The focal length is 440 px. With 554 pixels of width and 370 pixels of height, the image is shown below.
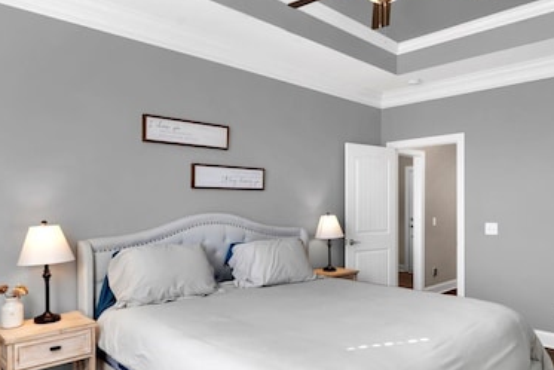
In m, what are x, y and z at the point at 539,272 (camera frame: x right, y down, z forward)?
(2.43, 0.81, 4.00)

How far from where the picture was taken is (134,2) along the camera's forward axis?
2984 millimetres

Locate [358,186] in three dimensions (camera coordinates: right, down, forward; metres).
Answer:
(0.90, 0.02, 4.83)

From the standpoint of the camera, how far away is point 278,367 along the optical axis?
165 centimetres

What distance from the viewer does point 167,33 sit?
11.0 feet

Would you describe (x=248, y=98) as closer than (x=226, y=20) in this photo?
No

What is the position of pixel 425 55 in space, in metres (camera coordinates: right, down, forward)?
(1.42, -1.23, 4.24)

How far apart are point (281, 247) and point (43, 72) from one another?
2.03 m

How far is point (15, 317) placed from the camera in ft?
7.98

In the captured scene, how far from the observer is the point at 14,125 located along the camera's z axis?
267 cm

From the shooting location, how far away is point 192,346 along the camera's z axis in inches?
76.7

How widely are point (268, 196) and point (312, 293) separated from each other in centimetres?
129

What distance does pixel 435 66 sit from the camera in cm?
419

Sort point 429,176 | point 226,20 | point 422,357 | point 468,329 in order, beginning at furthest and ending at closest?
point 429,176, point 226,20, point 468,329, point 422,357

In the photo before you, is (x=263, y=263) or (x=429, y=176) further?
(x=429, y=176)

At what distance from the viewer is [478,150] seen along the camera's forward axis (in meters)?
4.46

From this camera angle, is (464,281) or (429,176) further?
(429,176)

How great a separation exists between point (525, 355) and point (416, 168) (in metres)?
3.40

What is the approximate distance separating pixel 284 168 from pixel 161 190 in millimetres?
1318

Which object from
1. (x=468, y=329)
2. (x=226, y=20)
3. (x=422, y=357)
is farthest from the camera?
(x=226, y=20)

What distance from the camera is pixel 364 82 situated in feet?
15.4

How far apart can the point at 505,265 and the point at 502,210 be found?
53cm

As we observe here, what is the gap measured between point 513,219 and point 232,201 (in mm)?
2693
